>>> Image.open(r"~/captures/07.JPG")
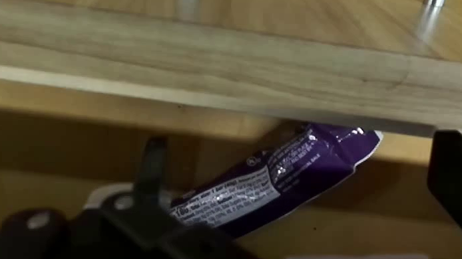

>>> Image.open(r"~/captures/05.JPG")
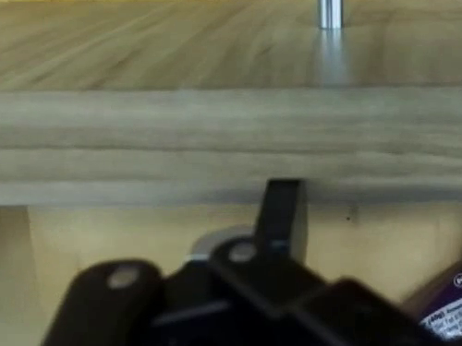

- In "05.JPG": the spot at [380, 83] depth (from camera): 13.7 cm.
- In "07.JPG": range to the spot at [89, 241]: 11.2 cm.
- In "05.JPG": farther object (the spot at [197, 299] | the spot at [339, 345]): The spot at [197, 299].
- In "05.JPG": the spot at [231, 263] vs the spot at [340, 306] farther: The spot at [231, 263].
